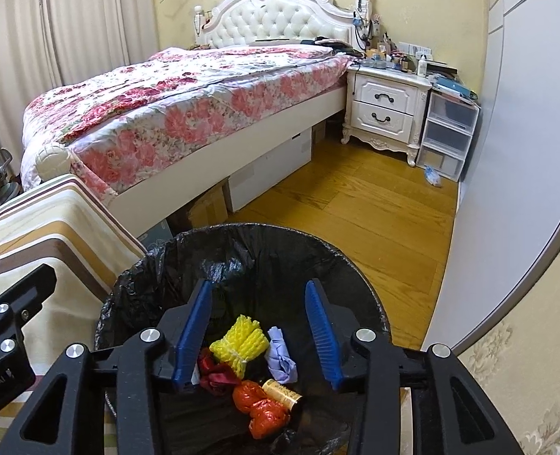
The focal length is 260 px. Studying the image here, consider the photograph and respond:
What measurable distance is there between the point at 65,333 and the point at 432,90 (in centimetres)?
173.8

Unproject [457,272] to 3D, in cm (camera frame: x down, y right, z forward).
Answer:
(15.0, 59.4, 71.7)

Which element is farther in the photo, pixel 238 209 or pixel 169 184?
pixel 238 209

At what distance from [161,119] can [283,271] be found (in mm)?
597

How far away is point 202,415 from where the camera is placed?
0.204m

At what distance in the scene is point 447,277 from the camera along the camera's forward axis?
83.0 centimetres

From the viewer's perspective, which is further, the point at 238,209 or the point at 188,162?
the point at 238,209

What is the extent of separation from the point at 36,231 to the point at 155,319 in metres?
0.178

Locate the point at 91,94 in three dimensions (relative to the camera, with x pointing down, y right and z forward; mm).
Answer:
(-629, -874, 869)

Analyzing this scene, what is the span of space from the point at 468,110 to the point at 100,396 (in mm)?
1742

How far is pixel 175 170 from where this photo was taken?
0.765 meters

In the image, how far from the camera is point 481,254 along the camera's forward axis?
0.526 m

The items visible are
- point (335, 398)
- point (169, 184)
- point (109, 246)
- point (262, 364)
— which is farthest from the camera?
point (169, 184)

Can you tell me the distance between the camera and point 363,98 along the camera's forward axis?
143.8 centimetres

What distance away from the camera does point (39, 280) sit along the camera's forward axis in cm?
9.1

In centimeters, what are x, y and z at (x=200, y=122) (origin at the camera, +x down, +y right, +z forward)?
(-33.5, -25.1, 75.8)

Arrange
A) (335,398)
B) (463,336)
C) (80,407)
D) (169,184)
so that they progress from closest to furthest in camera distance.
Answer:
(80,407) < (335,398) < (463,336) < (169,184)

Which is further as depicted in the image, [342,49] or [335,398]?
[342,49]

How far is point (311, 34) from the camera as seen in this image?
1633mm

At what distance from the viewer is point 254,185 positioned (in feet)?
3.985

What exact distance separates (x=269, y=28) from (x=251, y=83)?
1478mm

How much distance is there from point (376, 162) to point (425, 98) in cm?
53.1

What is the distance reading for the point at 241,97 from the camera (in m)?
0.854
